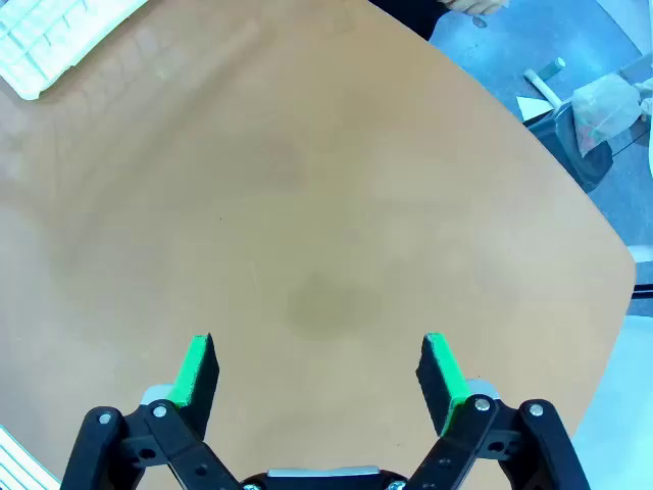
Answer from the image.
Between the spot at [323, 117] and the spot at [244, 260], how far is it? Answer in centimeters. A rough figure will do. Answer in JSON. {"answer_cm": 15}
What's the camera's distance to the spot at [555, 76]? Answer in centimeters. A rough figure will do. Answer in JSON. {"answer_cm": 134}
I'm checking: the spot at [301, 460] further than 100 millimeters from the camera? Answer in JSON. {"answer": true}
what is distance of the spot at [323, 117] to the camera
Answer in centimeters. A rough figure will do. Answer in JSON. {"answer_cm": 32}
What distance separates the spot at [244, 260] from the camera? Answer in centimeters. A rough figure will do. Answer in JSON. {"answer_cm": 30}
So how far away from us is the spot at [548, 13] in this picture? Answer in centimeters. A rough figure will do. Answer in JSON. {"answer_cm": 141}
